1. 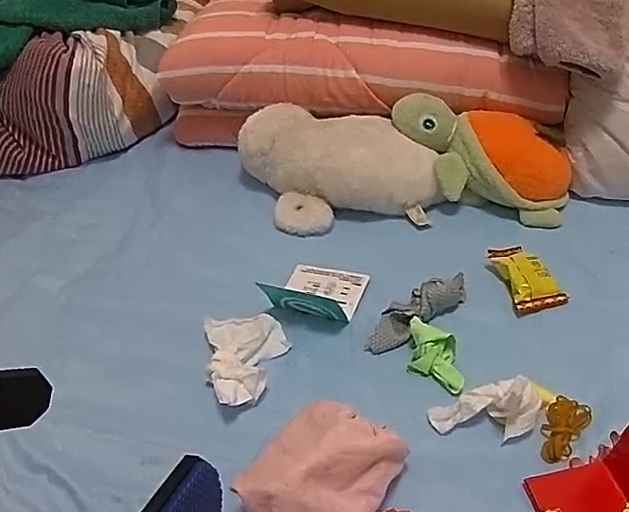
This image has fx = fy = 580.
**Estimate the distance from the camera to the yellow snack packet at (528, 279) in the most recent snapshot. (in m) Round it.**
0.61

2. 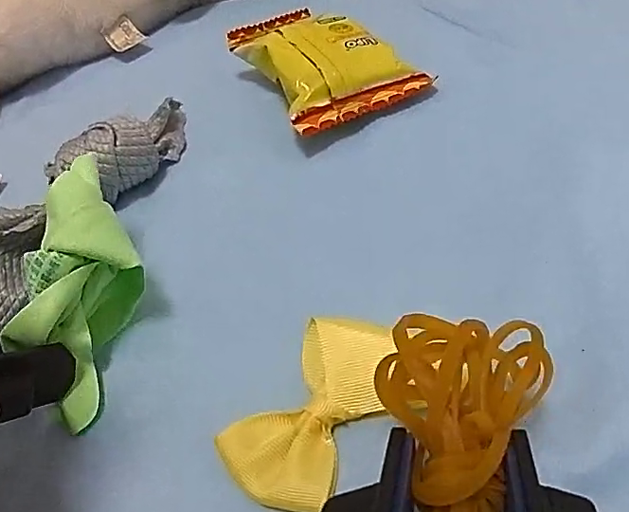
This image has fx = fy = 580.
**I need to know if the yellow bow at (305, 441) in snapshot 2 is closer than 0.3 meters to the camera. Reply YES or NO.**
YES.

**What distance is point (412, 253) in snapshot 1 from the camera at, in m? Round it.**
0.69

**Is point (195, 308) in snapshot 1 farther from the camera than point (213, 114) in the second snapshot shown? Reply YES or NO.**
YES.

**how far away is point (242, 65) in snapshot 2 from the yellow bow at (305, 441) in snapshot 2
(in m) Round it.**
0.22

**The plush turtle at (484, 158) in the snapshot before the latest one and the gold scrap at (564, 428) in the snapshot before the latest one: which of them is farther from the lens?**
plush turtle

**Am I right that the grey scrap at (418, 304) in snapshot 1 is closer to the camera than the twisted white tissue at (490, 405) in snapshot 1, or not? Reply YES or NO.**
NO.

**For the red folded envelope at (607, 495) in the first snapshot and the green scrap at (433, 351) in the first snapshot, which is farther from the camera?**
green scrap

